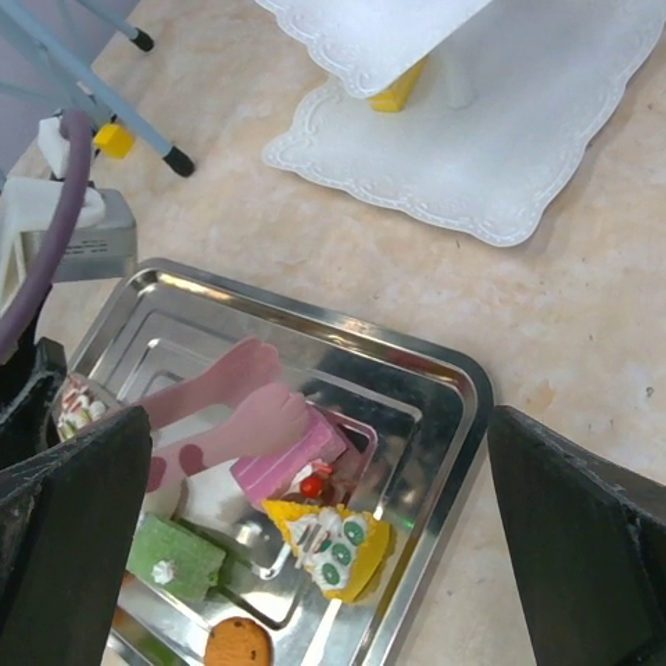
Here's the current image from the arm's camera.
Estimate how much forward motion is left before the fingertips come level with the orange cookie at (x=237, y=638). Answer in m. 0.010 m
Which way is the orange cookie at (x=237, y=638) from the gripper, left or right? left
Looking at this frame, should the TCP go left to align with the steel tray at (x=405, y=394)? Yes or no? no
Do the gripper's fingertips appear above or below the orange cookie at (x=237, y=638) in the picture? above
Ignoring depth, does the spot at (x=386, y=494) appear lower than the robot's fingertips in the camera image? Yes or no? yes
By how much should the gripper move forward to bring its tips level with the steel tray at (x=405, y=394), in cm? 13.7 cm
